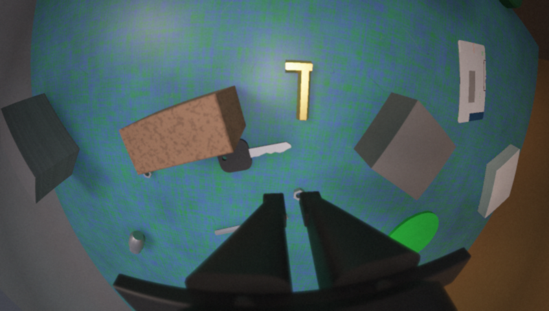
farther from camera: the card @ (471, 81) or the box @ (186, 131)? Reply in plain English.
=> When the card @ (471, 81) and the box @ (186, 131) are compared by camera distance, the farther is the card.
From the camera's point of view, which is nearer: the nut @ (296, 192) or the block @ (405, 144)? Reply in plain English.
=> From the camera's viewpoint, the closer of the nut @ (296, 192) and the block @ (405, 144) is the block.
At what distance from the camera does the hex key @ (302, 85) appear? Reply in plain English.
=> The image puts the hex key @ (302, 85) at a depth of 135 millimetres.
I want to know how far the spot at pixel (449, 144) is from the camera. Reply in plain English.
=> The camera is separated from the spot at pixel (449, 144) by 122 millimetres.
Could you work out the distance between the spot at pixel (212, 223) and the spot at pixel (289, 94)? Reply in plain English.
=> As the crow flies, the spot at pixel (212, 223) to the spot at pixel (289, 94) is 146 millimetres.
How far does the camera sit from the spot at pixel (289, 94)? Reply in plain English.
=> Relative to the camera, the spot at pixel (289, 94) sits at a depth of 145 millimetres.
